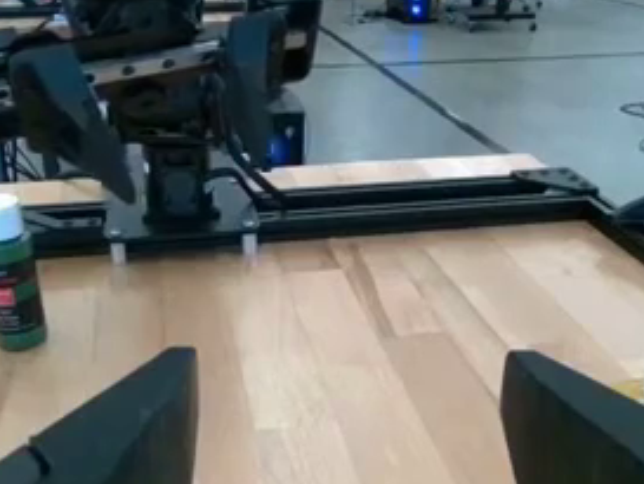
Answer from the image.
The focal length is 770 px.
Prompt: Quick one: the point at (454, 211) or the point at (458, 86), which is farther out from the camera?
Response: The point at (458, 86).

Prompt: Quick one: the point at (149, 468) or the point at (206, 272), which is farther out from the camera?
Response: The point at (206, 272).

Prompt: Quick one: the point at (435, 107) or the point at (534, 428), which is farther out from the camera?
Response: The point at (435, 107).

Prompt: Range to the point at (602, 107), in cm?
Response: 430.2 cm.

